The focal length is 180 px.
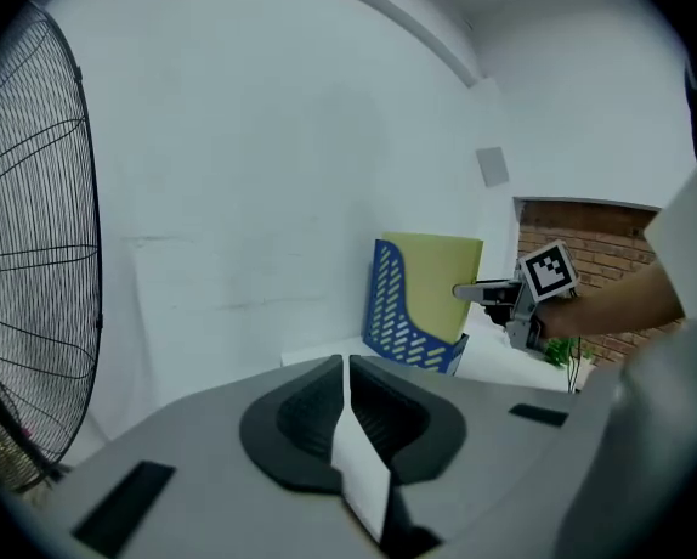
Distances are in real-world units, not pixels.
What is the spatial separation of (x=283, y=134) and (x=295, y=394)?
472mm

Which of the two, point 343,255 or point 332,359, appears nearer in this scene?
point 332,359

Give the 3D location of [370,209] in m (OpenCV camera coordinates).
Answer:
(0.064, -0.195, 0.488)

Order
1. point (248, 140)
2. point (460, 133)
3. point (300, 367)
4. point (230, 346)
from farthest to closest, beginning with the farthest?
point (460, 133) → point (230, 346) → point (248, 140) → point (300, 367)

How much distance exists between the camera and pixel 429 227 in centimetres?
63.4

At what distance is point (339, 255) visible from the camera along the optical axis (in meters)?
0.466

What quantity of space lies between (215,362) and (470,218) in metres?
1.147

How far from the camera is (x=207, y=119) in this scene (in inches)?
9.30

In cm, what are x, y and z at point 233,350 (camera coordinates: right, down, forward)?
(-26.6, 17.0, 37.3)

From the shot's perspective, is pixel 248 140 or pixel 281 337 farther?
pixel 281 337

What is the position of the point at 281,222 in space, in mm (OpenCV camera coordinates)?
(-149, -124, 377)

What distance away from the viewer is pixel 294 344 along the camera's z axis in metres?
0.449

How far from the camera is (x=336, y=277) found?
1.560 feet

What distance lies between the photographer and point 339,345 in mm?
495

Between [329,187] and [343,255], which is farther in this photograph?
[343,255]

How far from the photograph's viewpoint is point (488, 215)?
853 millimetres

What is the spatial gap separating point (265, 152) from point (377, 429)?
0.469 meters

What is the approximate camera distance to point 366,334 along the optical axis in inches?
20.23

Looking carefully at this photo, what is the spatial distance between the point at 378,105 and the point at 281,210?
457 mm

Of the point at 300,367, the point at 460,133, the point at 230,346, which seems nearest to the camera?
the point at 300,367

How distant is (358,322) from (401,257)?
0.244m

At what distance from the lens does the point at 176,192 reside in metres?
0.252

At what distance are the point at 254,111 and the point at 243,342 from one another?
0.528 metres
